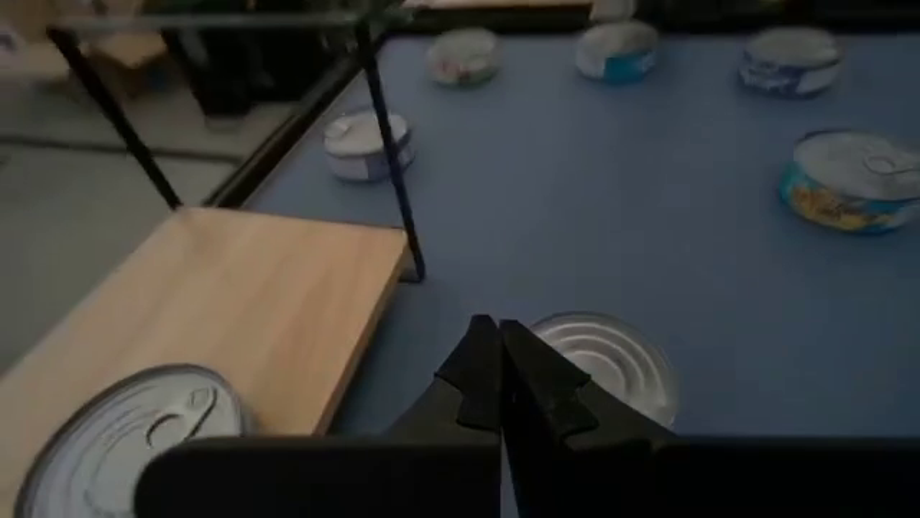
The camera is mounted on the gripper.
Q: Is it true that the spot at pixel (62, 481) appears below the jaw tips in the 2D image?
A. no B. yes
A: B
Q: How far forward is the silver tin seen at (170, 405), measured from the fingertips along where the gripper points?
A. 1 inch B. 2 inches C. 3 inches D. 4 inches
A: C
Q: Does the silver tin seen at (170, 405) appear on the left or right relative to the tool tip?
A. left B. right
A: A
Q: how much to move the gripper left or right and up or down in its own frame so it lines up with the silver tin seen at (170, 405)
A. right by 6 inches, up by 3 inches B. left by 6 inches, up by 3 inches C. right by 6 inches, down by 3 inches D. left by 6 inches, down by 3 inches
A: D
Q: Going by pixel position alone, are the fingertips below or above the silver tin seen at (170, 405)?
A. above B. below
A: A
